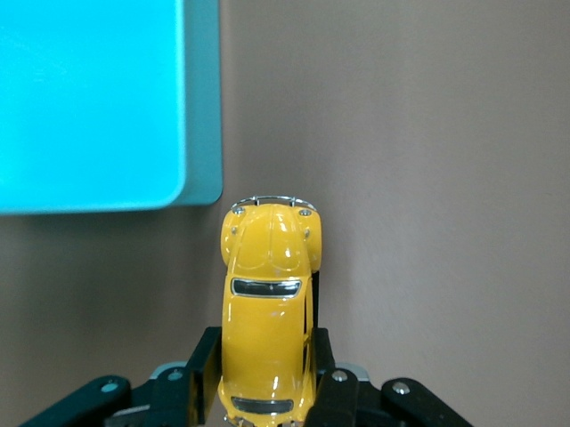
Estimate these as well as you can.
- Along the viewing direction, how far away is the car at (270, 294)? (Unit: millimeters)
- Roughly 144 mm.
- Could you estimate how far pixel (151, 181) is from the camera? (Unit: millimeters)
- Roughly 278 mm.
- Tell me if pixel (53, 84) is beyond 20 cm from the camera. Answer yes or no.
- Yes.
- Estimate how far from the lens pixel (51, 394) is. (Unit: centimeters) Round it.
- Roughly 29 cm.
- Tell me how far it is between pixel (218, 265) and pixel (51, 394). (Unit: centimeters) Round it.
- Roughly 18 cm.
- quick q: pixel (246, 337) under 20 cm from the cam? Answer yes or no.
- Yes.
